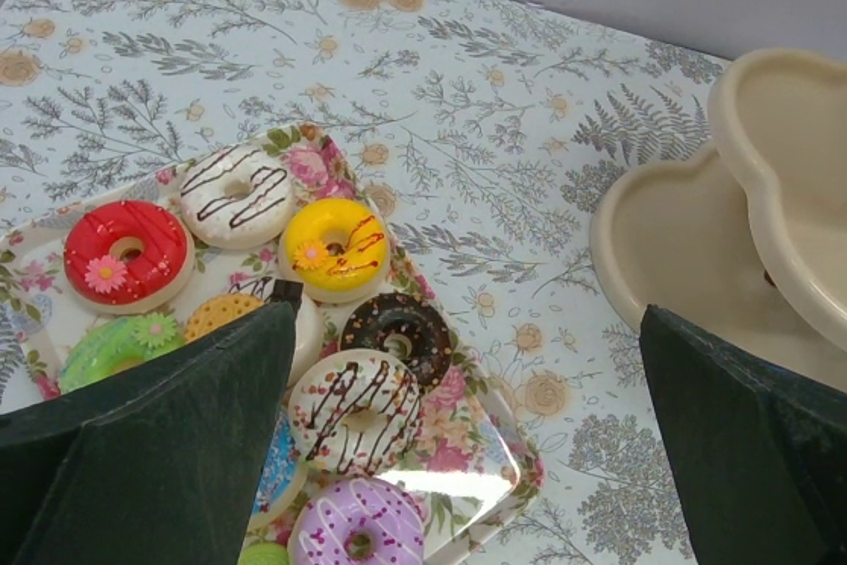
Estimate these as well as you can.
Sweeping sideways from the photo's centre, which direction gets you to the edge without ever passing the red donut at <129, 251>, right or left? Return JSON.

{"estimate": "right"}

If this photo were mirrored horizontally, which would appear on the right, the purple donut at <355, 547> or the red donut at <129, 251>? Return JSON.

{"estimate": "the red donut"}

